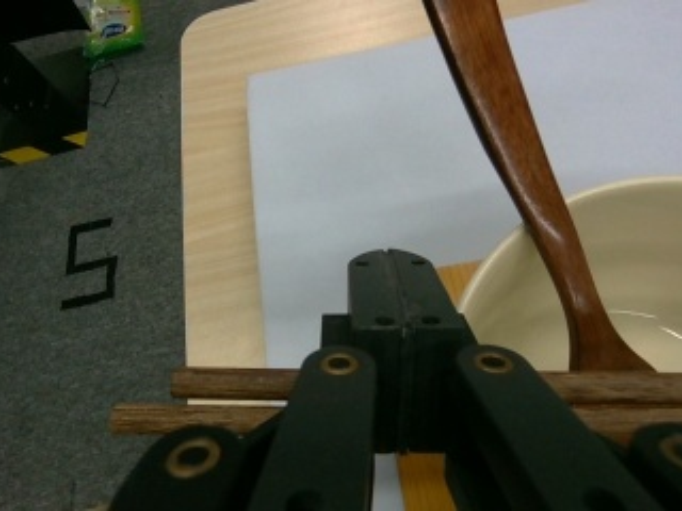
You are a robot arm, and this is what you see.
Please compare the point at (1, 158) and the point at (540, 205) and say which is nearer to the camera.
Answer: The point at (540, 205)
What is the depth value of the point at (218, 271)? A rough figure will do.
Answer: 229 mm
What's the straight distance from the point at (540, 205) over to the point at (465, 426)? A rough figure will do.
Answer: 65 mm
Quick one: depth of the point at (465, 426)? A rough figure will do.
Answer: 71 mm
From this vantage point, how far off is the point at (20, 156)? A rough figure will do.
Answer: 1155 mm
